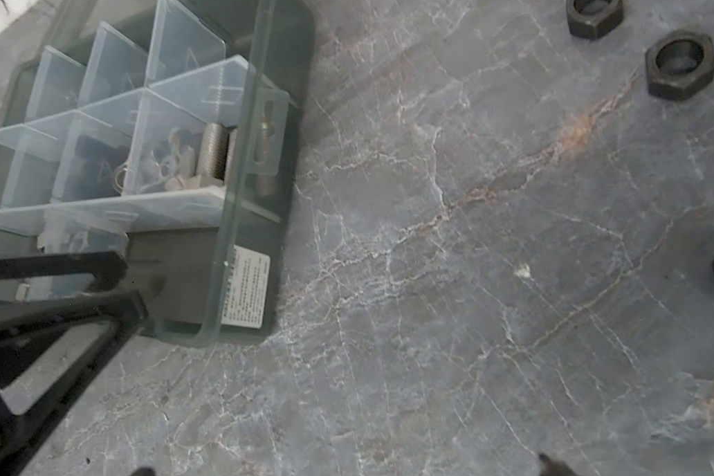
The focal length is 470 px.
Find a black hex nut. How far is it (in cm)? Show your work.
Position in the image: (683, 58)
Edges: (680, 30), (680, 100)
Apparent size = 100 - 30 = 70 px
Physical size ≈ 2.4 cm
Depth = focal length · physical size / apparent size = 470 · 2.4 / 70 = 16.1 cm
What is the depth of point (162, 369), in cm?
28.7
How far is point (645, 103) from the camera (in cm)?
18.4
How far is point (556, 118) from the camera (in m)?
0.200
